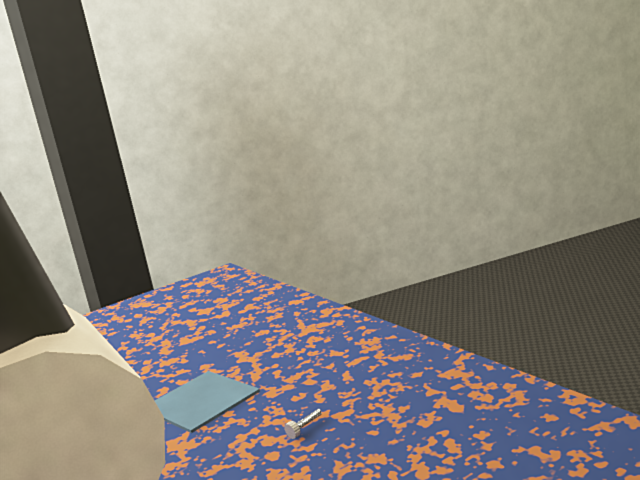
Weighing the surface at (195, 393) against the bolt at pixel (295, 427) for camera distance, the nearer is the bolt at pixel (295, 427).
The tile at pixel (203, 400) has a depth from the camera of 60 centimetres.
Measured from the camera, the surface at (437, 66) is 312 centimetres away.
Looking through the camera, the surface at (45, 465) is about 29 centimetres away.
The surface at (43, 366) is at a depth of 28 centimetres.
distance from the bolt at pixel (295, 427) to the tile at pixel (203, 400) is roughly 11 centimetres
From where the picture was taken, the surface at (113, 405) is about 30 centimetres away.
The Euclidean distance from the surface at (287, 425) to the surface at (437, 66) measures 279 centimetres.
